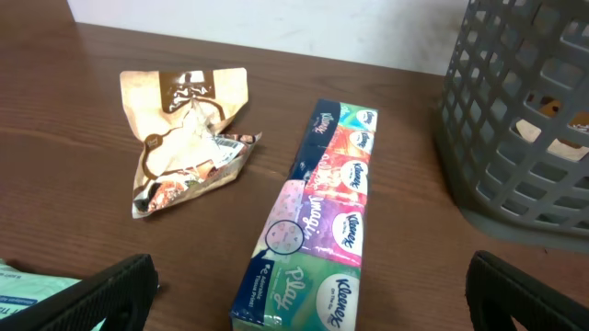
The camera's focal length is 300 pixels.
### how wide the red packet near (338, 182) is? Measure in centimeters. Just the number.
4.5

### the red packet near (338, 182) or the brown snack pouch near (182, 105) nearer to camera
red packet

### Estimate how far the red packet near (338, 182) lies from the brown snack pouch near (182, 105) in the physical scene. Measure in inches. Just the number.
9.6

